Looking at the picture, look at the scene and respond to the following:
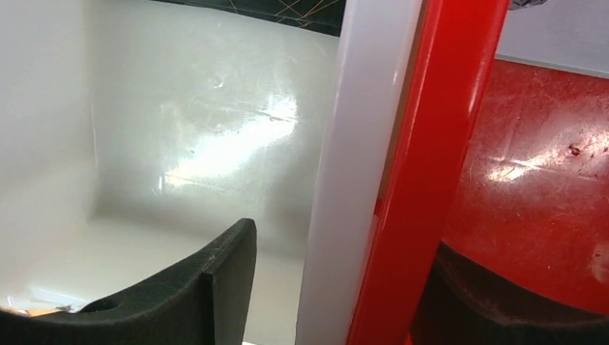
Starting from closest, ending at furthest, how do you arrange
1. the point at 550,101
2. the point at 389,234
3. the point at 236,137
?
1. the point at 389,234
2. the point at 550,101
3. the point at 236,137

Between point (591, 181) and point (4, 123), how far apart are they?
0.22 metres

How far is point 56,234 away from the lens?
0.631 feet

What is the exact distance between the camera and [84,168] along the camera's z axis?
18.9cm

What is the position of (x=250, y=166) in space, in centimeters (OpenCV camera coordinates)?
(-2.1, -0.2, 17.0)

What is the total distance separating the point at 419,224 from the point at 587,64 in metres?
0.11

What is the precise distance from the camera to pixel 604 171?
147mm

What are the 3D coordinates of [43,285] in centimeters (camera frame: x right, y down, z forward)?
(-11.6, 5.0, 19.1)

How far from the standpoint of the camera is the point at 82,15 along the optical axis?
164 mm

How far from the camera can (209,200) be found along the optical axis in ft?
0.58

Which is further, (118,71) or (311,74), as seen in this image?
(118,71)

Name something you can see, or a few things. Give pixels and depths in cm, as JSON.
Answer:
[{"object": "white bin", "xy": [202, 139], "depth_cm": 17.1}, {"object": "red bin", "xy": [570, 168], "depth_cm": 14.9}]

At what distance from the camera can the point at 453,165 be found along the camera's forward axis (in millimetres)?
72

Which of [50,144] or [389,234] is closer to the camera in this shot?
[389,234]

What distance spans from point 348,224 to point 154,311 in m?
0.04

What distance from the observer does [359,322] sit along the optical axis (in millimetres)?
87

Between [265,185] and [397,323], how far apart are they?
0.10m

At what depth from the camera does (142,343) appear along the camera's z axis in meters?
0.06
